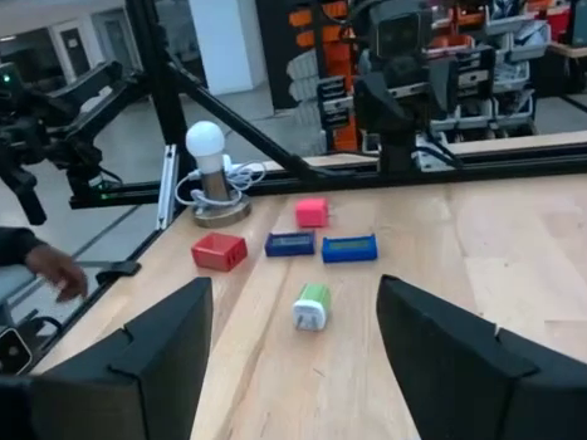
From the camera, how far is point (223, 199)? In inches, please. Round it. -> approx. 25 inches
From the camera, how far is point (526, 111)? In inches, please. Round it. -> approx. 81 inches
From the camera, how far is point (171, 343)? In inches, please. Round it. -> approx. 3 inches
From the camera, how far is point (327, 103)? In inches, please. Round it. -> approx. 19 inches
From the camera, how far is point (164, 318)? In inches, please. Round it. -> approx. 3 inches
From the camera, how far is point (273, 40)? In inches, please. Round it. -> approx. 167 inches
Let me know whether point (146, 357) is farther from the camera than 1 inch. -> yes
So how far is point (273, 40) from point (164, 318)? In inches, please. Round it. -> approx. 180 inches
